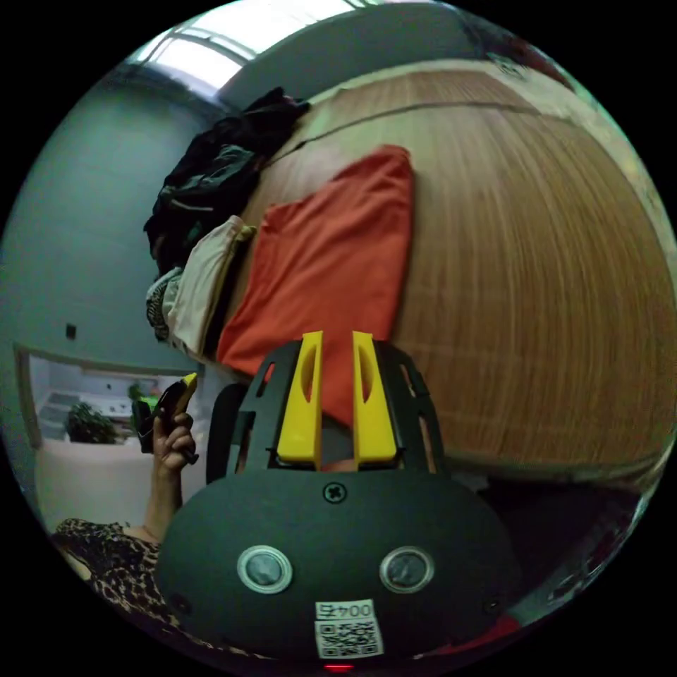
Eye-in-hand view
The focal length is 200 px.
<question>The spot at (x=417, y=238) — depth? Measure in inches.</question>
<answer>10.8 inches</answer>
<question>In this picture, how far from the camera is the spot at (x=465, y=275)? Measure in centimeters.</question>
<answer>23.3 centimeters</answer>
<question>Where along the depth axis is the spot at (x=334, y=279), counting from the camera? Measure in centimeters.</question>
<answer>33.5 centimeters</answer>
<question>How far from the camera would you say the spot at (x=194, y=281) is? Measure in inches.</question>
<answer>23.2 inches</answer>
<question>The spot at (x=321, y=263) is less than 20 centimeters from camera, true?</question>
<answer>nope</answer>
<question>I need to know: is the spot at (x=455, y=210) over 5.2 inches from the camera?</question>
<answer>yep</answer>
